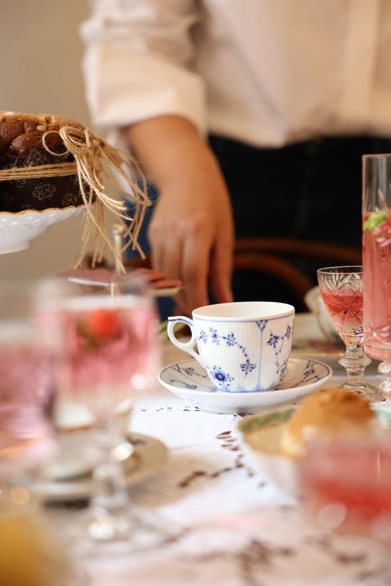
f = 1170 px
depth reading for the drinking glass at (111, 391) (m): 0.696
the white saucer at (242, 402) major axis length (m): 0.128
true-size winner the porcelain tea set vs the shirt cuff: shirt cuff
